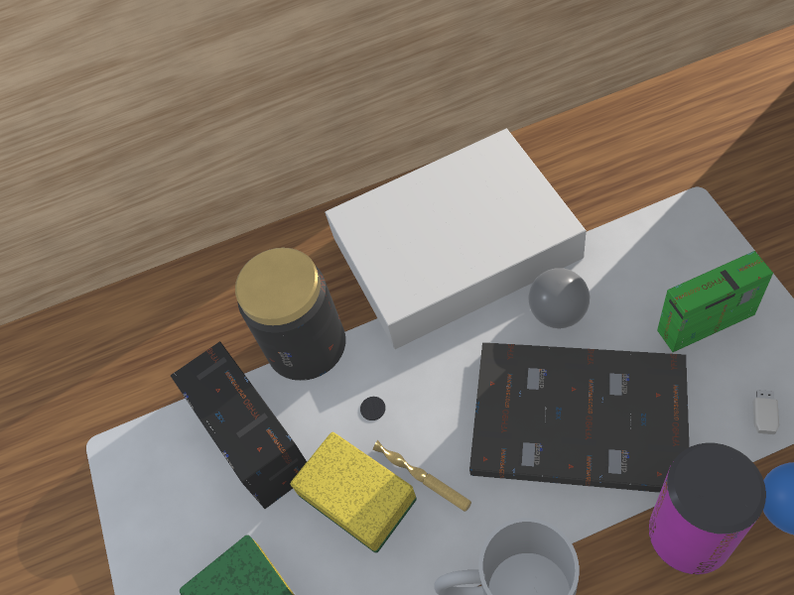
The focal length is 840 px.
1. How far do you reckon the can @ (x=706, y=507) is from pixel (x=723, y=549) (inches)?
2.1
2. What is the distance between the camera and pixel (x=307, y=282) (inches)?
28.7
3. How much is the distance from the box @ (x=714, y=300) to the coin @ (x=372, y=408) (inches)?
12.5
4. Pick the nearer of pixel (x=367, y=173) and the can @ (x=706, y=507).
can @ (x=706, y=507)
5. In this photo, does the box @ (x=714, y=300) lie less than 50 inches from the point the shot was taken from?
yes
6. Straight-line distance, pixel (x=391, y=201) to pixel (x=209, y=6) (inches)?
10.8
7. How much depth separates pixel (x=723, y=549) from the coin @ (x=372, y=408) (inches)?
7.0
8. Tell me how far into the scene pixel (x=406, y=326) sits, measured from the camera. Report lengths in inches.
31.3
